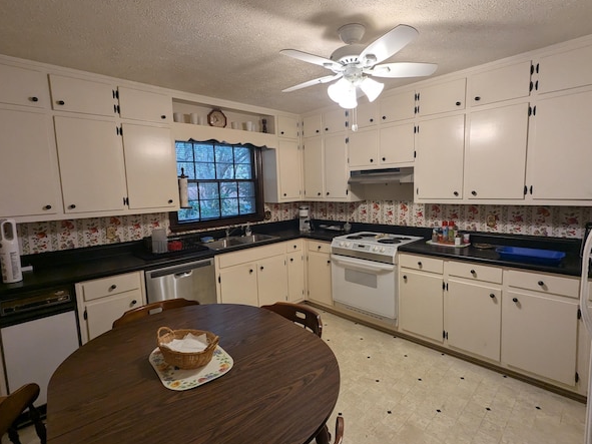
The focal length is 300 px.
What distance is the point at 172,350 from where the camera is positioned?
3.81ft

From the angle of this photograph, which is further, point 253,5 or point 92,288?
point 92,288

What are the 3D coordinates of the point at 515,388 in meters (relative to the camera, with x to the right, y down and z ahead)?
(1.60, 1.21, 2.16)

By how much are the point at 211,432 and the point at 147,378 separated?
0.41 m

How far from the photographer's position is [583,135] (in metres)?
1.99

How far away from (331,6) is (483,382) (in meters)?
2.72

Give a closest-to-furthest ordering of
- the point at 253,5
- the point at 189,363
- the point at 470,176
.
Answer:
the point at 189,363, the point at 253,5, the point at 470,176

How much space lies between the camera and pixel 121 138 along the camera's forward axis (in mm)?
2519

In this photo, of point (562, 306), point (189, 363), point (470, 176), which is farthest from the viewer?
point (470, 176)

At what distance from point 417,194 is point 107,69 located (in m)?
2.82

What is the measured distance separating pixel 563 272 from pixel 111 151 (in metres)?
3.43

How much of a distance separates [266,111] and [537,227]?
2.95m

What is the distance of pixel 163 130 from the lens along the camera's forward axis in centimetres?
275

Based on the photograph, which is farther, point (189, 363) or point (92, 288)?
point (92, 288)

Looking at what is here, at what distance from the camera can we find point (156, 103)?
2.69 metres

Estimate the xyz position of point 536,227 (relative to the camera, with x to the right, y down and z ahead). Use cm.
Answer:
(204, 4, 249)

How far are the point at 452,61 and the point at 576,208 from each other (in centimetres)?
150

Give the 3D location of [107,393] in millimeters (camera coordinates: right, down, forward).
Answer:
(-649, 590, 1061)

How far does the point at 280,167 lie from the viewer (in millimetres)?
3728

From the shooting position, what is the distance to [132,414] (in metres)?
0.96

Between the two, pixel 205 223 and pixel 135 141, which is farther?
pixel 205 223

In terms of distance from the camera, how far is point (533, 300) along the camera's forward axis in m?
2.09

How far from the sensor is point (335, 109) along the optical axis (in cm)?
352
